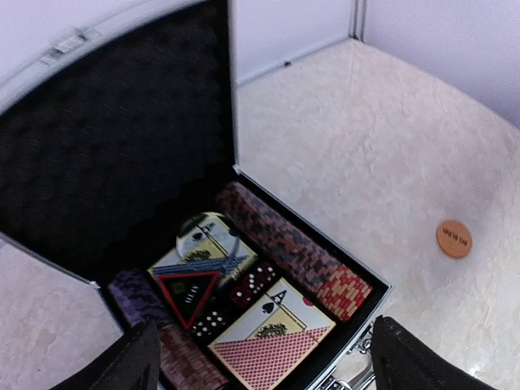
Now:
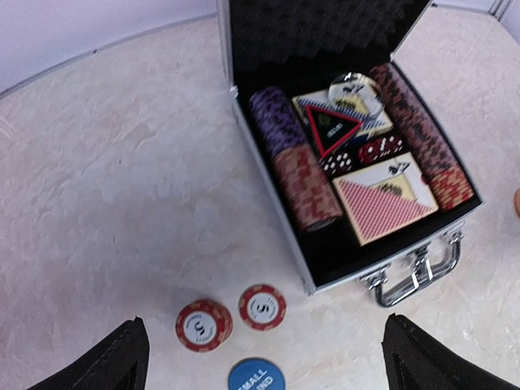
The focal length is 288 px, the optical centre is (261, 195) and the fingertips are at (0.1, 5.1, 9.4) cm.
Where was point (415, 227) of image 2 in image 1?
[313, 357]
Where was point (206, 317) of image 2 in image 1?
out of view
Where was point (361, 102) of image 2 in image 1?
[215, 244]
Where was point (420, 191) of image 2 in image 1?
[307, 315]
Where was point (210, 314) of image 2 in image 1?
out of view
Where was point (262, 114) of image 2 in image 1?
[122, 304]
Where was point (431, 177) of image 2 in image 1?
[314, 294]
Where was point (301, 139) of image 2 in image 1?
[159, 321]
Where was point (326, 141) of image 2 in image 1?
[186, 310]
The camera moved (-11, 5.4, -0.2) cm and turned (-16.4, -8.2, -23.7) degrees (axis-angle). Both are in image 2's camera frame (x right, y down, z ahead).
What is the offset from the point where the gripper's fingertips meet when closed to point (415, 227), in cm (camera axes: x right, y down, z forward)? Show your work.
Same point in image 1: (313, 357)
Lens distortion: too large to triangulate
Estimated depth ≈ 23.1 cm
Right of the camera ≈ 13.8 cm
Down from the camera ≈ 2.8 cm
From the fingertips = (right, down, depth) − fingertips = (13.8, 2.8, 23.1) − (0.1, 5.1, 9.4) = (13.7, -2.3, 13.7) cm
Between the fingers? no
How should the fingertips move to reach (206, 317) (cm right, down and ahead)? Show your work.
Same point in image 1: out of view, so can't triangulate
Estimated depth ≈ 20.4 cm
Right of the camera ≈ -4.2 cm
Down from the camera ≈ 9.3 cm
From the fingertips = (right, down, depth) − fingertips = (-4.2, 9.3, 20.4) − (0.1, 5.1, 9.4) = (-4.3, 4.2, 11.0) cm
Between the fingers? no
